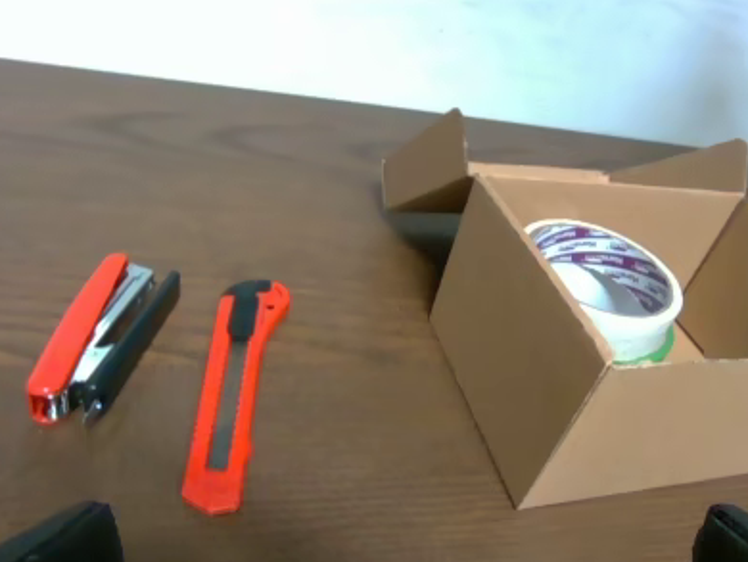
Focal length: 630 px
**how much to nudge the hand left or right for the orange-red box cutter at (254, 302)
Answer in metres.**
Left by 0.081 m

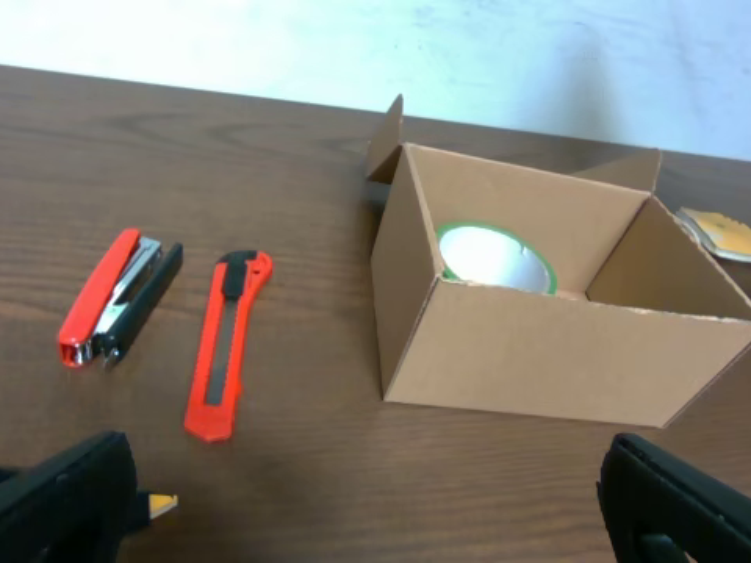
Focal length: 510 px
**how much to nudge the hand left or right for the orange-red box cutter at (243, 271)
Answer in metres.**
Left by 0.081 m

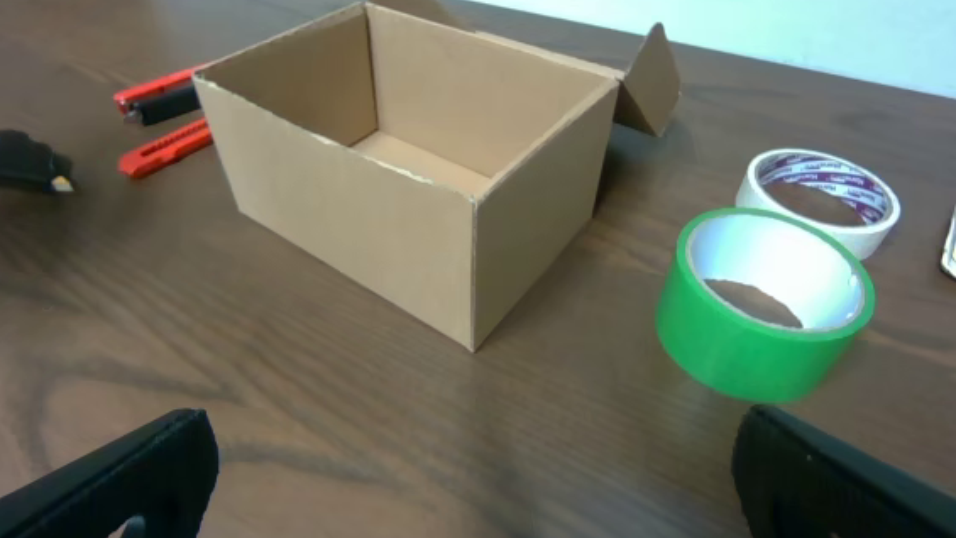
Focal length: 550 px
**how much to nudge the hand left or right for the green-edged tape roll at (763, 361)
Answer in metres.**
Right by 0.131 m

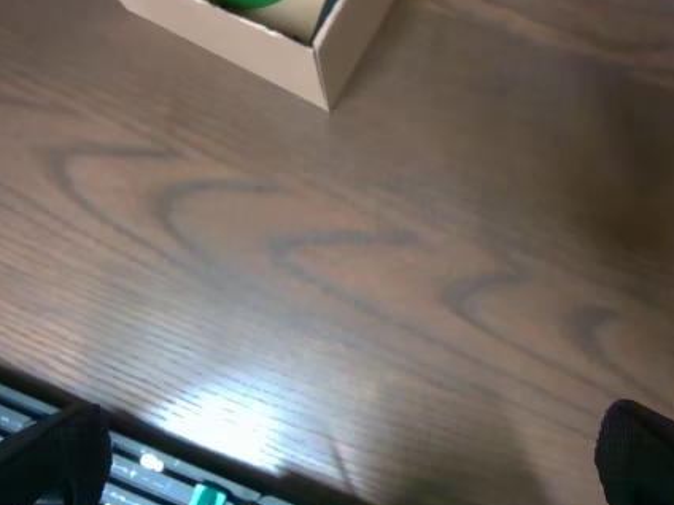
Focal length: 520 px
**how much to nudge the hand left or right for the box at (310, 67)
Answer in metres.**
Left by 0.028 m

